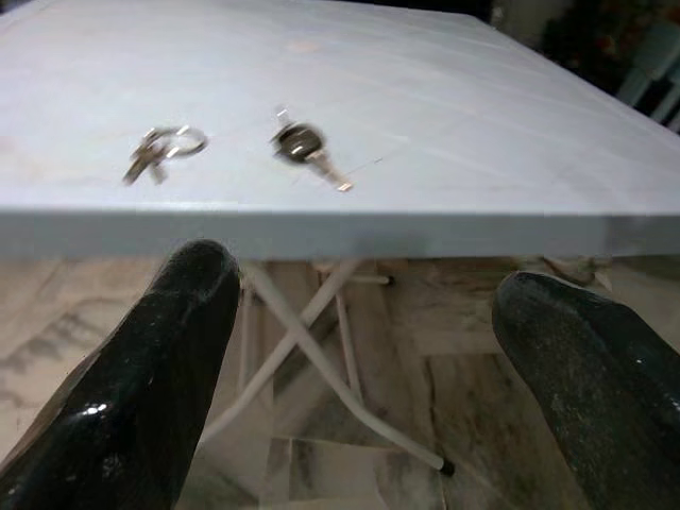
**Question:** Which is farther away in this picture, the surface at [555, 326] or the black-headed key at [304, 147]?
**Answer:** the black-headed key at [304, 147]

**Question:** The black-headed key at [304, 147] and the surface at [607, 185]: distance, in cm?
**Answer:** 24.7 cm

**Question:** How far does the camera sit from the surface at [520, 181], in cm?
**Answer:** 34.2 cm

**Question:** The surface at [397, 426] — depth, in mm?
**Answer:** 945 mm

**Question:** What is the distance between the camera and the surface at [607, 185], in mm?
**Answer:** 353 mm

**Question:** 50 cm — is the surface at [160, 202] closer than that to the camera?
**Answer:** yes

